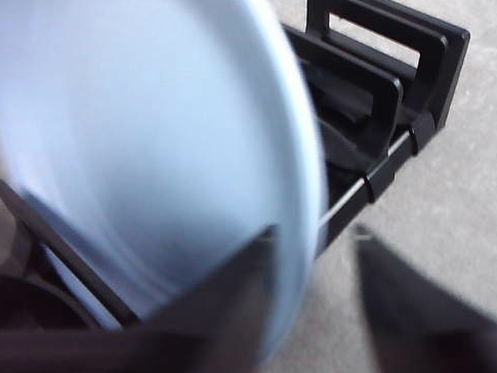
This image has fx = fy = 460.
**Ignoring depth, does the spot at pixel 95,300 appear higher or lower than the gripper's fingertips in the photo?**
Lower

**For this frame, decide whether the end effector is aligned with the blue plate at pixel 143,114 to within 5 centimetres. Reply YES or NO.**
NO

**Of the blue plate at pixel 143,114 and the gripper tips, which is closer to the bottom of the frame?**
The gripper tips

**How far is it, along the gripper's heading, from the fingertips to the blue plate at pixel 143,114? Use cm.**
Roughly 6.5 centimetres

